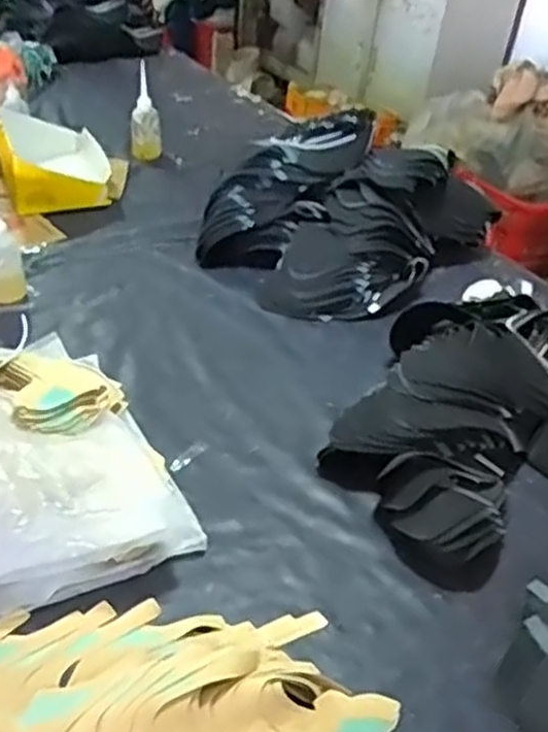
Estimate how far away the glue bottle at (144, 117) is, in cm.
161.4
